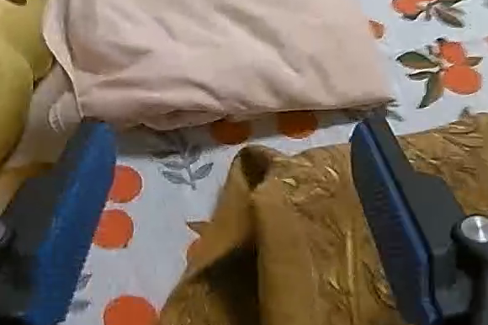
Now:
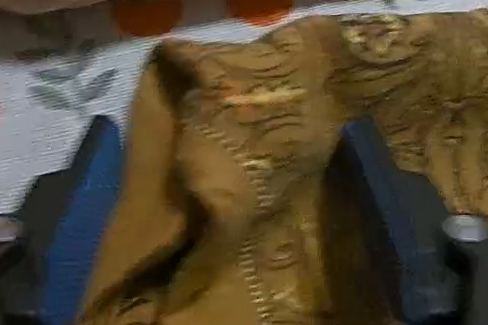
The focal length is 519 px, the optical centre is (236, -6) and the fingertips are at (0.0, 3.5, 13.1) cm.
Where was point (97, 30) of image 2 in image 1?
[201, 139]
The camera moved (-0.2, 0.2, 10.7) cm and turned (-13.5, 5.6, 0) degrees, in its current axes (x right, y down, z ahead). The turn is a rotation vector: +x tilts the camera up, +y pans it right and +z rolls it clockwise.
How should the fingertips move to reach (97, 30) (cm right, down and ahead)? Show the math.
In image 1: (201, 139)
Lens distortion: small
With the camera's turn undone = (201, 139) rotated by (13.5, -5.6, 0) degrees = (152, 14)
Parallax in x = 152 - 97 = 55 px
Pixels from centre = 152 - 236 = -84 px
Depth = (focal length * move right - pixels from centre * move ahead) / parallax = (519 * (-0.2) - (-84) * 10.7) / 55 = (-103.8 - (-898.8)) / 55 = 795 / 55 = 14.5 cm
Right of the camera = (x - centre x) * depth / focal length = (97 - 236) * 14.5 / 519 = -3.9 cm
Down from the camera = (y - centre y) * depth / focal length = (30 - (-6)) * 14.5 / 519 = 1.0 cm
Offset = (right, down, depth) - fingertips = (-3.9, 1.0, 14.5) - (0.0, 3.5, 13.1) = (-3.9, -2.5, 1.4) cm
Between the fingers? no
